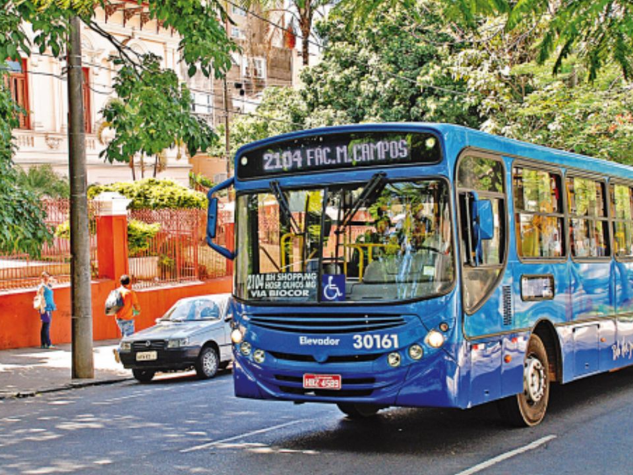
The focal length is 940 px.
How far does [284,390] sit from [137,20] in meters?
27.4

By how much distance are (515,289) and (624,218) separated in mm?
4042

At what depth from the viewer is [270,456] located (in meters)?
8.82

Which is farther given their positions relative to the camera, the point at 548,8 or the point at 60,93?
the point at 60,93

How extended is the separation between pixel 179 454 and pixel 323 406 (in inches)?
135

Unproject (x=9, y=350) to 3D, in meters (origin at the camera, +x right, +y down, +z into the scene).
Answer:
(-6.91, 2.55, 20.89)

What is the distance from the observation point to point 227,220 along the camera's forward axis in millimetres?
30654

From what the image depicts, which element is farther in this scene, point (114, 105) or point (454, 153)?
point (114, 105)

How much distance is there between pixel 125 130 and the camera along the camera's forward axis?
49.3 ft

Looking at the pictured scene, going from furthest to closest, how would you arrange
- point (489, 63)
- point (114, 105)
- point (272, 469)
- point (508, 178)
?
point (489, 63)
point (114, 105)
point (508, 178)
point (272, 469)

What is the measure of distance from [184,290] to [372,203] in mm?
18784

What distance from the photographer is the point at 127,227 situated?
2514 centimetres

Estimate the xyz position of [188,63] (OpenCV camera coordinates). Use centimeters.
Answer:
(-178, -241, 1296)

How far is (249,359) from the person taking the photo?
9.33m

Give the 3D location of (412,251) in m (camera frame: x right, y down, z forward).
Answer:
(0.88, 0.13, 8.68)

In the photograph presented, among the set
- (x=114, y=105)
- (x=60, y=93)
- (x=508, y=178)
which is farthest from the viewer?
(x=60, y=93)

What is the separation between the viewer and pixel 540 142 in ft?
83.6

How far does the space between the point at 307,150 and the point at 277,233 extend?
89cm

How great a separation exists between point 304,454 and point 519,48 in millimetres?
18719

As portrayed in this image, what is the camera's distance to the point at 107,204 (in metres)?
24.5

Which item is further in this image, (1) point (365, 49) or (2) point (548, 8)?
(1) point (365, 49)

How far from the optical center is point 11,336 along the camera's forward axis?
2118cm

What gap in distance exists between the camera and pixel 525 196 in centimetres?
1029
